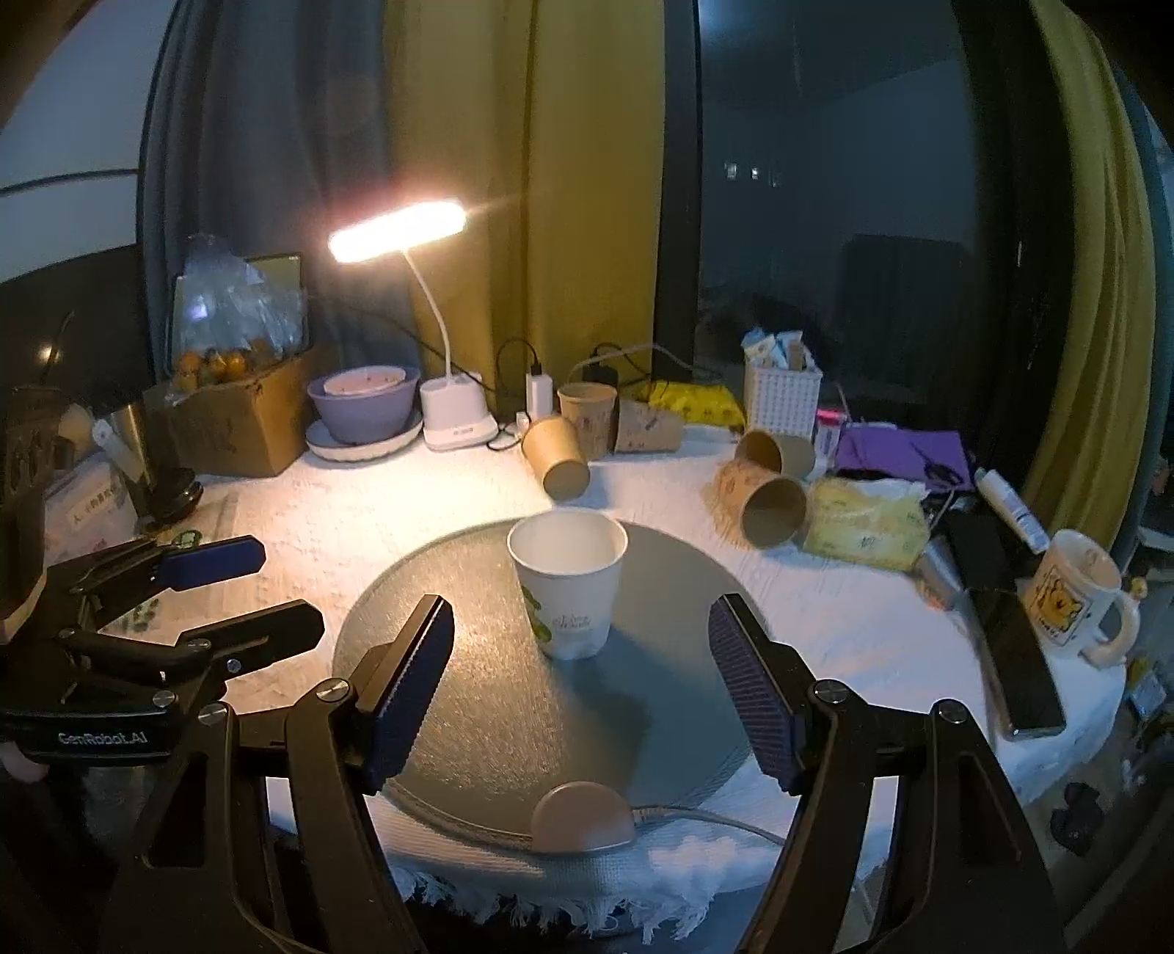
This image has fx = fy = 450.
The length of the white paper cup is about 100 mm.
The scene depth at the round grey mat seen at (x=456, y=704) is 251 mm.
Between the white paper cup and the cloth-covered table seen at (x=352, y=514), the one closer to the camera is the white paper cup.
The straight-line distance between the lit desk lamp seen at (x=396, y=231) and the white paper cup seen at (x=569, y=591) is 404 mm.
Relative to the camera, the lit desk lamp sits at a depth of 397 mm.
